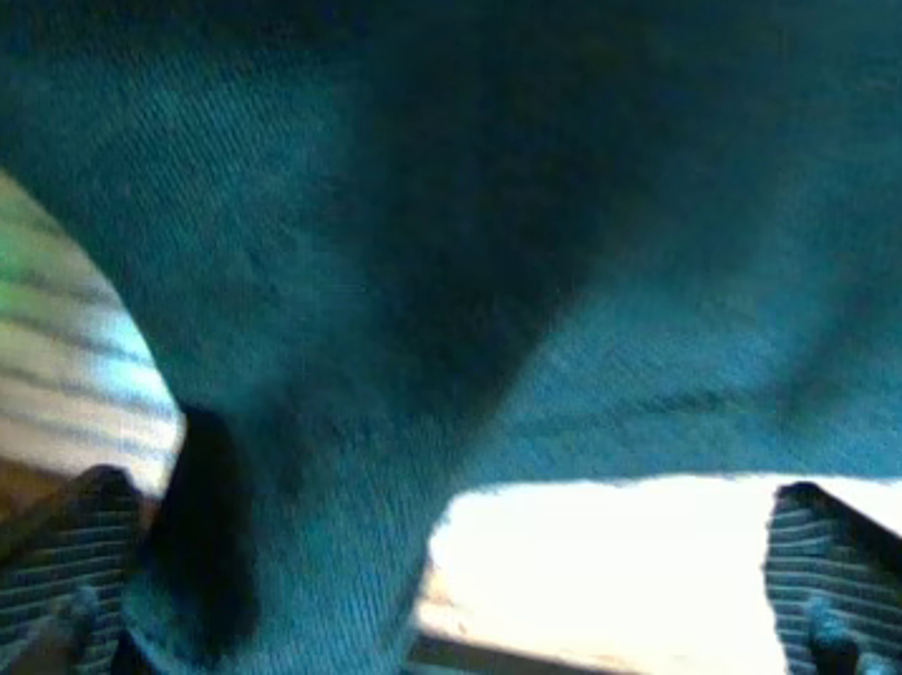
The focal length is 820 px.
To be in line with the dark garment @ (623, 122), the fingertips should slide 2 centimeters to the right.
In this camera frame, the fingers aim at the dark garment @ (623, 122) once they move up.
